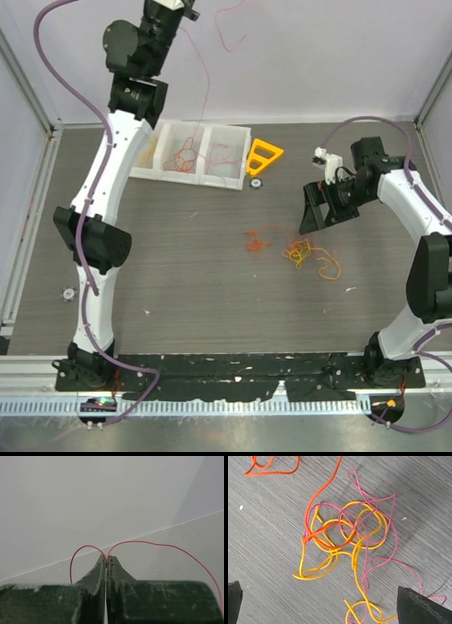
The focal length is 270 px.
What is the distance between the camera and the surface at [295, 531] (centimetres)? Answer in JSON. -> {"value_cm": 27.5}
Which is nearer to us in this shot, the surface at [425, 623] or the surface at [369, 505]? Answer in JSON. -> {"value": "surface at [425, 623]"}
Tell which is farther away: the surface at [391, 464] or the surface at [334, 537]. Answer in JSON. -> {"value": "surface at [334, 537]"}
Say how far the surface at [391, 464] is from the surface at [297, 463]. Use centimetres. Answer in JSON. -> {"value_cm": 8.5}
For this image, determine the depth of the surface at [302, 581]. Use centimetres. Answer in JSON. -> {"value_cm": 29.0}
